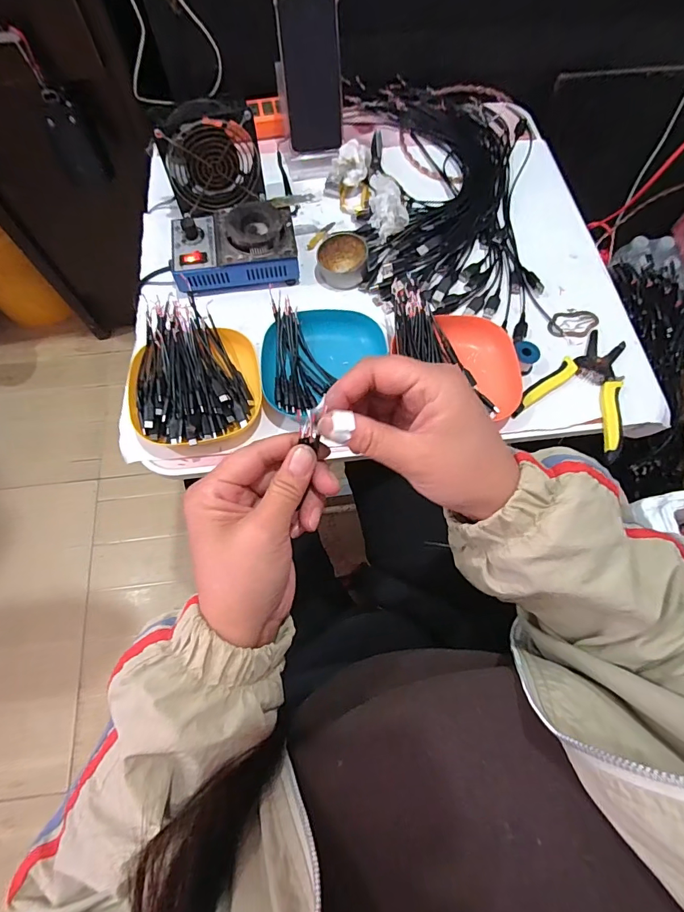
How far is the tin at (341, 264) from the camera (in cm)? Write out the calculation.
Edge pixels: (341, 232), (341, 290)
Real span across the view ≈ 7.4 cm
Span in the image = 290 − 232 = 58 px
Focal length ≈ 440 px
Depth = focal length × real span / span in the image = 440 × 7.4 / 58 = 56.1 cm
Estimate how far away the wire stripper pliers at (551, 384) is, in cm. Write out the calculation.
Edge pixels: (514, 417), (624, 343)
Real span across the view ≈ 14.9 cm
Span in the image = √((624 − 514)² + (417 − 343)²) = 133 px
Depth = focal length × real span / span in the image = 440 × 14.9 / 133 = 49.3 cm
